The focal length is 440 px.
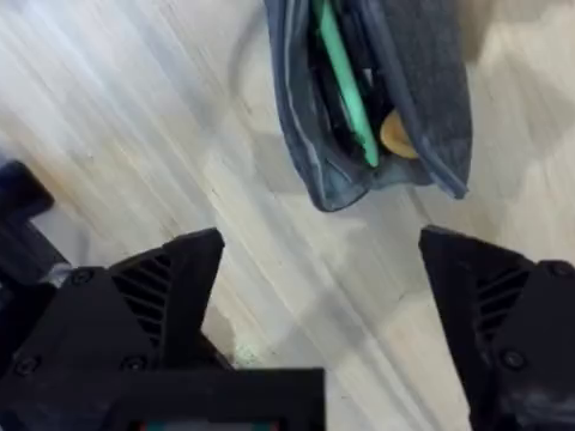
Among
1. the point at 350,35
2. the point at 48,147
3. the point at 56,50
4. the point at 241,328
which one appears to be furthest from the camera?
the point at 241,328

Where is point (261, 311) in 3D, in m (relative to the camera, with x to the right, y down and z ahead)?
(-0.024, 0.091, 0.415)

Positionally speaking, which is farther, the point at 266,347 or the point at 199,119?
the point at 266,347

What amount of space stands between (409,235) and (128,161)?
8.98 inches

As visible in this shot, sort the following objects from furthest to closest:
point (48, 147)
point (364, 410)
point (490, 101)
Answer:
point (364, 410) > point (48, 147) > point (490, 101)

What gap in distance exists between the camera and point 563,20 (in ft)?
0.79

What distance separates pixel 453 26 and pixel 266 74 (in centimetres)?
12.6

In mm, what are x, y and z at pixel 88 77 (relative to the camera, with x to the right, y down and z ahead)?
(-142, -99, 322)

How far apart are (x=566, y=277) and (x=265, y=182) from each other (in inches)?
9.37

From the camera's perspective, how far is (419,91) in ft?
0.65

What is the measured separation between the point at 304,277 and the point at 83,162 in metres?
0.20

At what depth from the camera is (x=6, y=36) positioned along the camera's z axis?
1.040 feet

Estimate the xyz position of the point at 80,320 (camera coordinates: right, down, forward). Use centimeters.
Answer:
(-5.9, 3.0, 13.0)

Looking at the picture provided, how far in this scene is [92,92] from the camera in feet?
1.07

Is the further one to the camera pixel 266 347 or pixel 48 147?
pixel 266 347

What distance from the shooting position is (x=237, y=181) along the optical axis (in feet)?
1.13

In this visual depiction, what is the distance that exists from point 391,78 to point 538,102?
0.14m

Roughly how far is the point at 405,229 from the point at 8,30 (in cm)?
31.7

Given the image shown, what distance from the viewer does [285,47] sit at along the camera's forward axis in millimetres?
202

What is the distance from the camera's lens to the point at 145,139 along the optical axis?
0.34 metres

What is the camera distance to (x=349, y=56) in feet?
0.81

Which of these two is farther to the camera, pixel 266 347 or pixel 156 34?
pixel 266 347

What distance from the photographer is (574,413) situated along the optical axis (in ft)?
0.31
